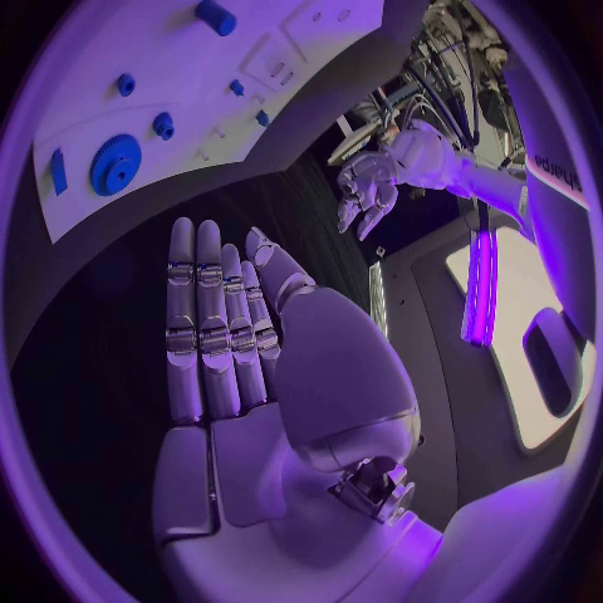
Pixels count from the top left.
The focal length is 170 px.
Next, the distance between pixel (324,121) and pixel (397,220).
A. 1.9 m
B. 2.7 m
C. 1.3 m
B
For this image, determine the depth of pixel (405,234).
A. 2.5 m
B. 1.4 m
A
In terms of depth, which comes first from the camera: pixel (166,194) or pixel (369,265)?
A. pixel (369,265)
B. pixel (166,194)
B
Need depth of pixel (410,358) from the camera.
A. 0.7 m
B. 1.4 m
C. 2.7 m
B
